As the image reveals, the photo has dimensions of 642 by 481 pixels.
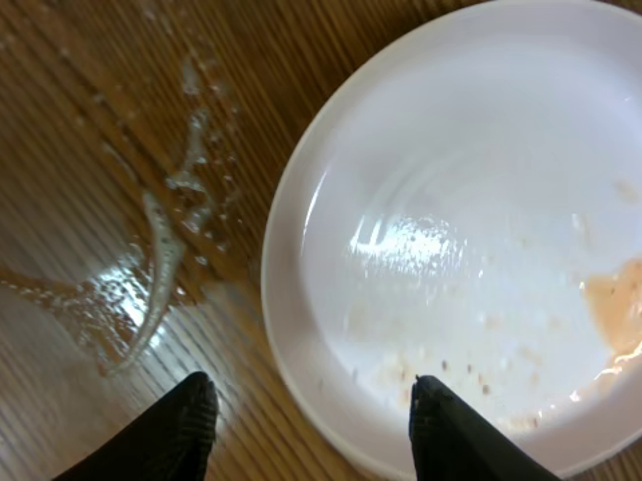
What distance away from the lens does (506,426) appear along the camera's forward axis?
0.202m

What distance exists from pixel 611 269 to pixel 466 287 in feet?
0.209

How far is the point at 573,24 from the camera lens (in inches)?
5.81

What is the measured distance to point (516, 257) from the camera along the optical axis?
0.189 m

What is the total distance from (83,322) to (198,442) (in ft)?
0.489

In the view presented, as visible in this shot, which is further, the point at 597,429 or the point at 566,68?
the point at 597,429

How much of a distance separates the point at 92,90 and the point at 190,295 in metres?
0.098

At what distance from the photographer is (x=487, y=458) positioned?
6.0 cm

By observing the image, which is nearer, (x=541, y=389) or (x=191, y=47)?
(x=191, y=47)

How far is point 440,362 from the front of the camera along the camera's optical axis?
0.652 feet

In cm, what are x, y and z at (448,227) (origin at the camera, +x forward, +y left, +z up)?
(18.6, -5.4, 0.5)

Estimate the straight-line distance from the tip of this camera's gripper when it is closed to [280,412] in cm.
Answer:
12.9

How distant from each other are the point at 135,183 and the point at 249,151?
0.053 metres

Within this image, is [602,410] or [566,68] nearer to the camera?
[566,68]

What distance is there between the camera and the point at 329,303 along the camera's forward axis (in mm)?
190

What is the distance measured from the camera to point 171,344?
0.673ft

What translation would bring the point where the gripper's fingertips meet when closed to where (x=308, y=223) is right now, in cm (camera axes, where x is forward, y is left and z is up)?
(8.5, 0.3, 4.1)

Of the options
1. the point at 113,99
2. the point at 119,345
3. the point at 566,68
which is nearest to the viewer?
the point at 566,68

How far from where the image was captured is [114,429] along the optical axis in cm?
21.6

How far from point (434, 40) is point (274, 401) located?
17.2cm

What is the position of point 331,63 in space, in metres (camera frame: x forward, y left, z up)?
(0.178, -0.004, 0.073)

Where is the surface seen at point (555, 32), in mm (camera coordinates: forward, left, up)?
(151, -81, 72)

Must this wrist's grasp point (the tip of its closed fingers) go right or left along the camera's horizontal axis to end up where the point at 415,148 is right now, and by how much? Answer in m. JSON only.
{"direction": "right", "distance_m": 0.041}

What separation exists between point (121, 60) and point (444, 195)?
14.6 centimetres

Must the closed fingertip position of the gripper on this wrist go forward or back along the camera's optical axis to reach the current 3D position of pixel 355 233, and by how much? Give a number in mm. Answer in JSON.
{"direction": "forward", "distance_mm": 90}

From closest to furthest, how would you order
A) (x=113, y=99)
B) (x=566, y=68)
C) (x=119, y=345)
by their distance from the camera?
(x=566, y=68), (x=113, y=99), (x=119, y=345)

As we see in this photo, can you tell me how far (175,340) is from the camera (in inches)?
8.06
